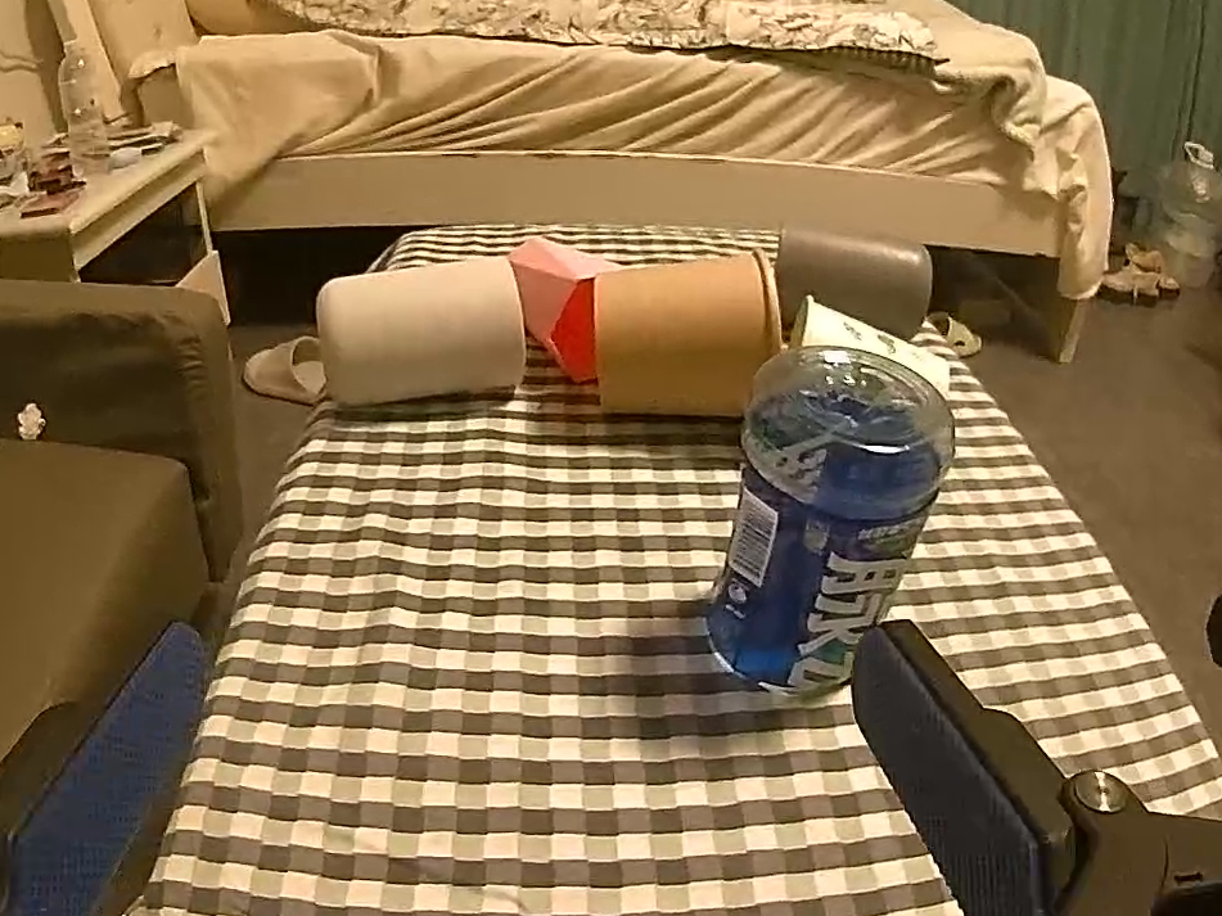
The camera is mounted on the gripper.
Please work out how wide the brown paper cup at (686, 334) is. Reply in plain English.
Close to 8.6 centimeters.
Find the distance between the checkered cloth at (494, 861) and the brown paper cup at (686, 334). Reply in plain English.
Roughly 24.4 centimeters in a straight line.
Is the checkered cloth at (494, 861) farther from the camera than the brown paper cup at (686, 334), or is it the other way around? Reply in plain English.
The brown paper cup, it's more distant.
